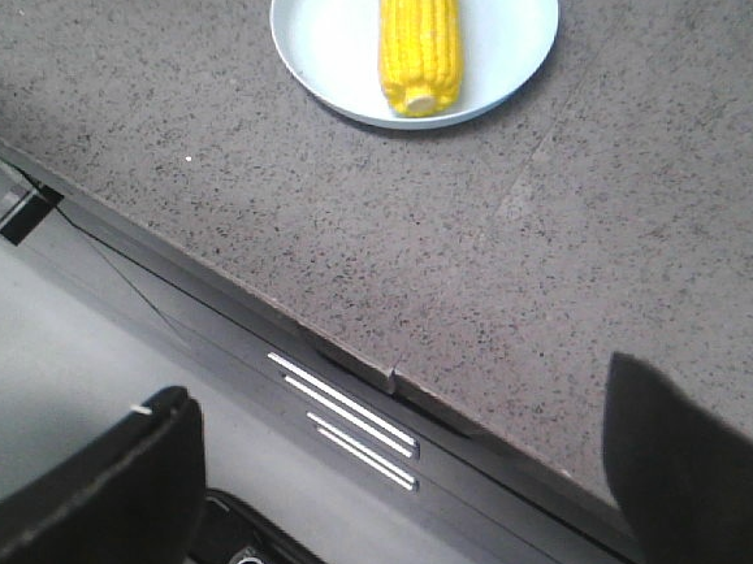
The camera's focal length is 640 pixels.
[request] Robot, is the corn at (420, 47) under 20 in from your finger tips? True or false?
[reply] True
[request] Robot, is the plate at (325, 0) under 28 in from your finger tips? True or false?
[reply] True
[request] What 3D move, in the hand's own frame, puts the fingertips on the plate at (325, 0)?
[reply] 2.1 in left, 3.1 in up, 14.8 in forward
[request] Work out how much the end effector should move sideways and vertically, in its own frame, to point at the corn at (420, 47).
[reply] 0.4 in right, 2.1 in up
